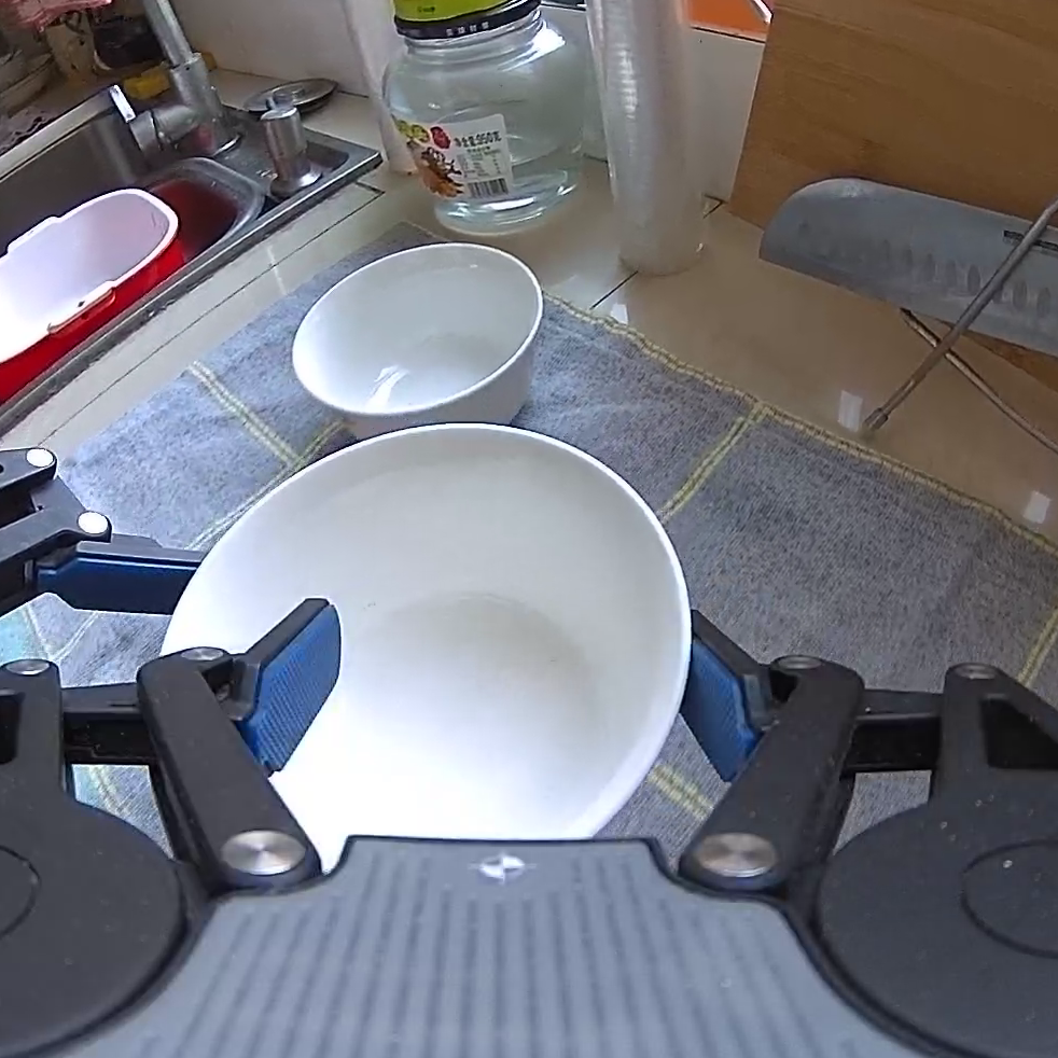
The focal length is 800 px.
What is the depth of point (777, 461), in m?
0.302
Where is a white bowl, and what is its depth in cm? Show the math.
Pixel: (423, 335)
Edges: (292, 352), (539, 327)
Span in pixels = sqrt((539 - 292)^2 + (352 - 327)^2) = 248 px
Actual span ≈ 10.6 cm
Distance = focal length * actual span / span in pixels = 800 * 10.6 / 248 = 34.2 cm
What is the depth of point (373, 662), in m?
0.158
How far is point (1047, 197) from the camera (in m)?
0.220
